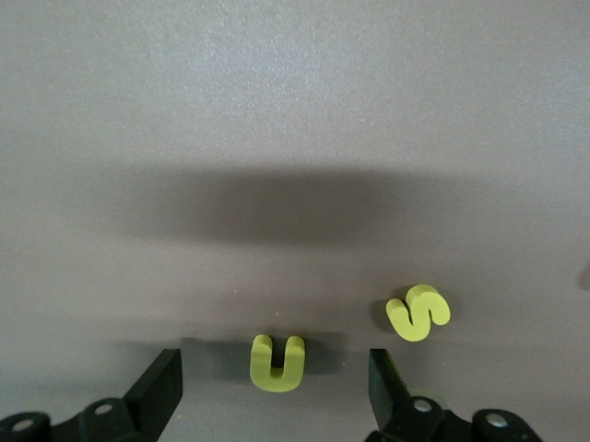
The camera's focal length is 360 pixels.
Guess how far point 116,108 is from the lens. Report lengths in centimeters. Roughly 13.3 cm.
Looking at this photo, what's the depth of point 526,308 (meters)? Roughly 0.158 m.
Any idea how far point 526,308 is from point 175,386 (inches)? Roughly 6.1 in.
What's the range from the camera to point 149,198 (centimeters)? Roughly 14.1 cm.
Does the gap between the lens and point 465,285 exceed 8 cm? Yes.
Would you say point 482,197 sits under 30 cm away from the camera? Yes.
